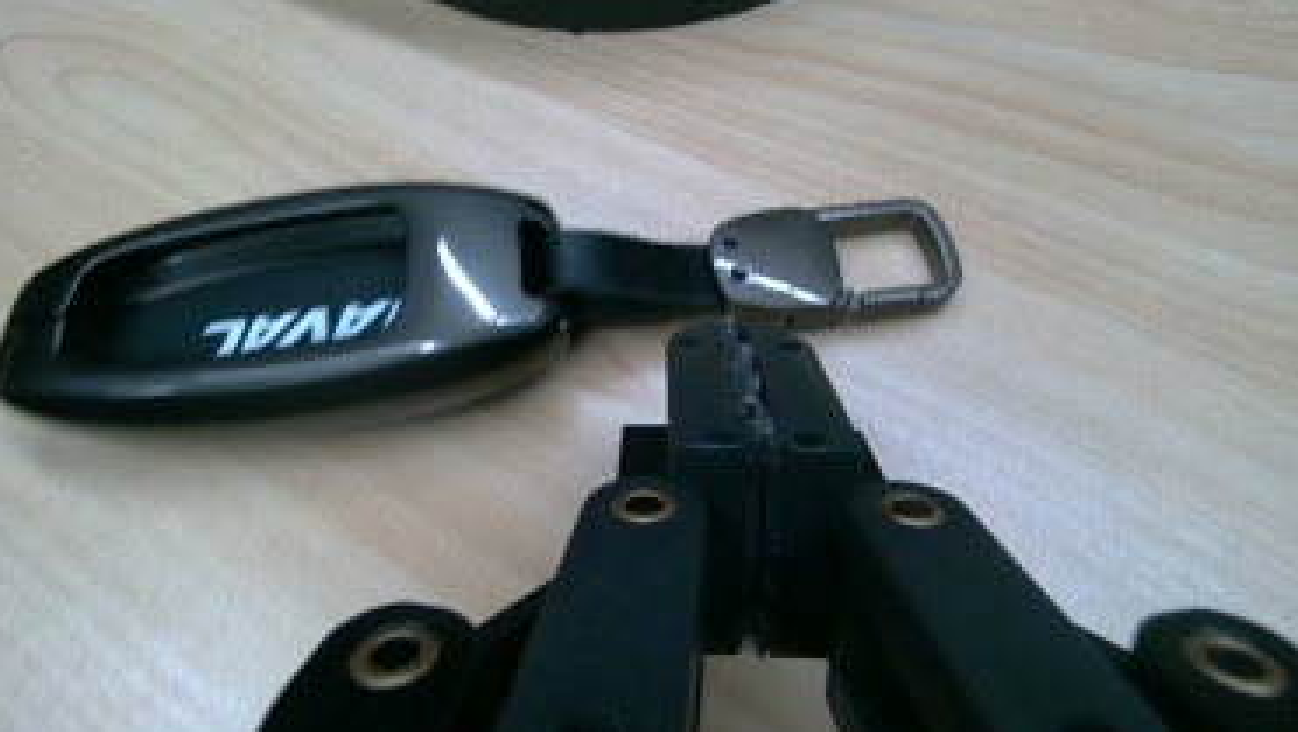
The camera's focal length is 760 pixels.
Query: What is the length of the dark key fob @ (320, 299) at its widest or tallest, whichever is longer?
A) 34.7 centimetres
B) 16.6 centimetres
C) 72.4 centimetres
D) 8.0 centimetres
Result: D) 8.0 centimetres
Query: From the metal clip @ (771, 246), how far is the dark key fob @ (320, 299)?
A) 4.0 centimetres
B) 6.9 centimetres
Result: B) 6.9 centimetres
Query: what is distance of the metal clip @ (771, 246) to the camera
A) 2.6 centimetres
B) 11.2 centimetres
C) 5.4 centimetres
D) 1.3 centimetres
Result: B) 11.2 centimetres
